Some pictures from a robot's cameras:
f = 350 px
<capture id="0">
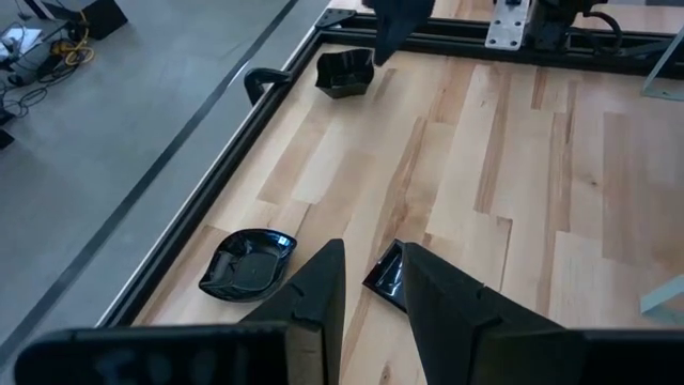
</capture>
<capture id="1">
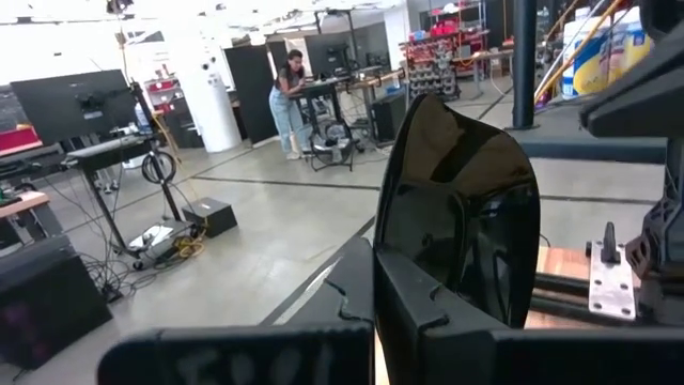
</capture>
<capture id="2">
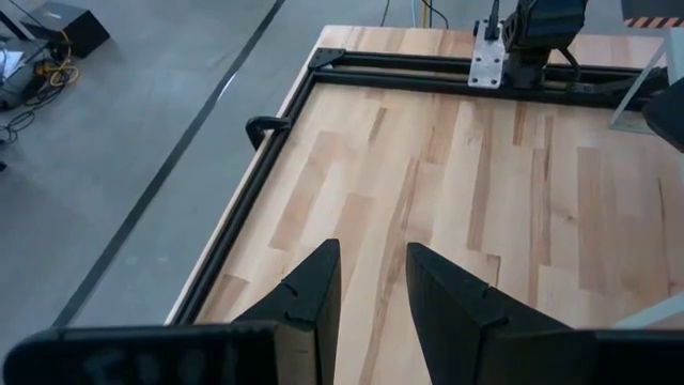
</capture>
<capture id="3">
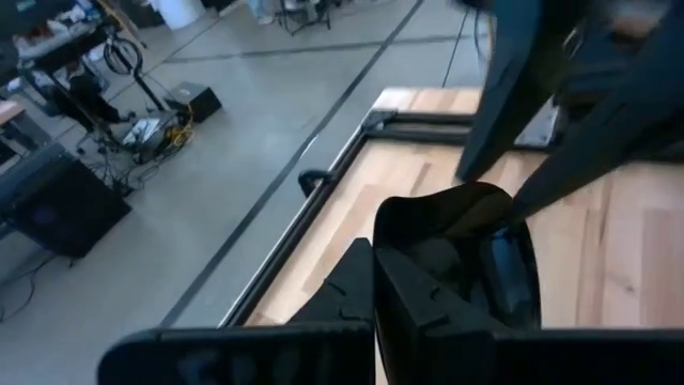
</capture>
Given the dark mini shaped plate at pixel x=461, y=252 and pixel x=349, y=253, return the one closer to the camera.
Pixel x=349, y=253.
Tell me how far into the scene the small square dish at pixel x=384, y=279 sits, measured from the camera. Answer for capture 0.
Approx. 35.6 centimetres.
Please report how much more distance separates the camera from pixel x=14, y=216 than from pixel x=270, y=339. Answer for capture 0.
Approx. 164.8 centimetres.
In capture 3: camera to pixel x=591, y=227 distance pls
Approx. 44.1 centimetres.
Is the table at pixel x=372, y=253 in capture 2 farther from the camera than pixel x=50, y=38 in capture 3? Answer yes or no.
No.
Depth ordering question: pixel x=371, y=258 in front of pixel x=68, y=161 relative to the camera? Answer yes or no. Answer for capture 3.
Yes.
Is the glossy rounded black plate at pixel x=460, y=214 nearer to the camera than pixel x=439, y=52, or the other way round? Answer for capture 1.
The glossy rounded black plate at pixel x=460, y=214.
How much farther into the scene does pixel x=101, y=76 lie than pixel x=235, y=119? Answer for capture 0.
Approx. 45.4 centimetres.
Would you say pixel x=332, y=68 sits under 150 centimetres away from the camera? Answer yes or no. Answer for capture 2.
Yes.
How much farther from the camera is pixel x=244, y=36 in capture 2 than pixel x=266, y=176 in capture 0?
194.4 centimetres.
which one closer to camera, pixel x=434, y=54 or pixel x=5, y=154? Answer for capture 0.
Pixel x=434, y=54.
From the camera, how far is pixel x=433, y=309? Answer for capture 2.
Approx. 8.2 centimetres.
